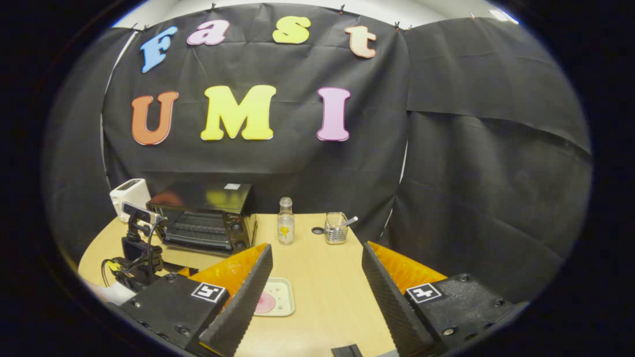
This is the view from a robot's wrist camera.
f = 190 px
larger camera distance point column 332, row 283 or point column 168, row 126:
point column 168, row 126
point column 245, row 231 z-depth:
48.6 centimeters
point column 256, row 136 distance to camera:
81.8 centimeters
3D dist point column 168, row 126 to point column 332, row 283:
98.8 centimeters
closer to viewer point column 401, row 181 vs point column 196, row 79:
point column 196, row 79
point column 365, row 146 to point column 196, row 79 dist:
95.7 centimeters
